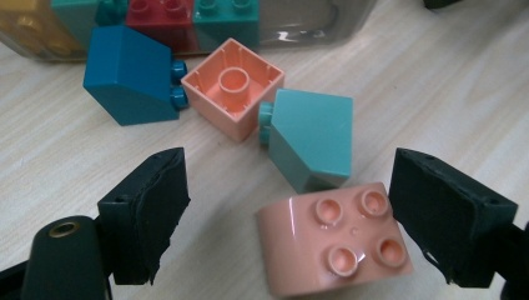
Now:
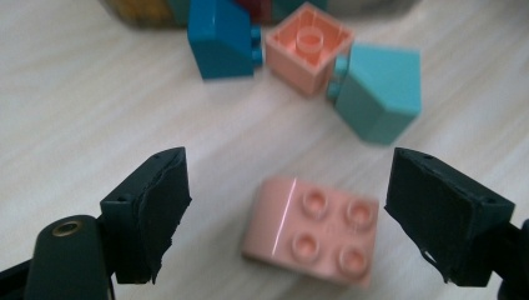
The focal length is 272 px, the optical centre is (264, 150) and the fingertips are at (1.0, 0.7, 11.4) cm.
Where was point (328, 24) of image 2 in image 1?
[256, 62]
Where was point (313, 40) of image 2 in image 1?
[238, 82]
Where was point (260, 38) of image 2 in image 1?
[183, 75]
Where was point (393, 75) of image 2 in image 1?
[321, 128]
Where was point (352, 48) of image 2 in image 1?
[276, 94]
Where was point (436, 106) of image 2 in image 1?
[379, 147]
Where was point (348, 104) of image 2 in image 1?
[278, 155]
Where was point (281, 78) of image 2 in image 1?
[207, 119]
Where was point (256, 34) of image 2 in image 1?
[180, 70]
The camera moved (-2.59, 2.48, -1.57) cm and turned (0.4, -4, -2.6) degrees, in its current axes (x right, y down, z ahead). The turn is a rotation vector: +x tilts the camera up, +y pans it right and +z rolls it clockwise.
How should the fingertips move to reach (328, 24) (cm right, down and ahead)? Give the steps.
In image 1: (256, 62)
Lens distortion: small
Without the rotation = (256, 62) rotated by (-0.4, 4, 2.6) degrees = (279, 64)
Parallax in x = 279 - 328 = -49 px
Pixels from centre = 279 - 264 = 15 px
Depth = (focal length · move right - pixels from centre · move ahead) / parallax = (272 · (-2.59) - 15 · (-1.57)) / (-49) = (-704.48 - (-23.55)) / (-49) = -680.93 / (-49) = 13.9 cm
Right of the camera = (x - centre x) · depth / focal length = (328 - 264) · 13.9 / 272 = 3.3 cm
Down from the camera = (y - centre y) · depth / focal length = (24 - 150) · 13.9 / 272 = -6.4 cm
Offset = (right, down, depth) - fingertips = (3.3, -6.4, 13.9) - (1.0, 0.7, 11.4) = (2.3, -7.1, 2.5) cm
Between the fingers? no
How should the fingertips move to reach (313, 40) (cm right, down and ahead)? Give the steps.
In image 1: (238, 82)
Lens distortion: small
Without the rotation = (238, 82) rotated by (-0.4, 4, 2.6) degrees = (260, 84)
Parallax in x = 260 - 313 = -53 px
Pixels from centre = 260 - 264 = -4 px
Depth = (focal length · move right - pixels from centre · move ahead) / parallax = (272 · (-2.59) - (-4) · (-1.57)) / (-53) = (-704.48 - 6.28) / (-53) = -710.76 / (-53) = 13.4 cm
Right of the camera = (x - centre x) · depth / focal length = (313 - 264) · 13.4 / 272 = 2.4 cm
Down from the camera = (y - centre y) · depth / focal length = (40 - 150) · 13.4 / 272 = -5.4 cm
Offset = (right, down, depth) - fingertips = (2.4, -5.4, 13.4) - (1.0, 0.7, 11.4) = (1.4, -6.1, 2.0) cm
Between the fingers? no
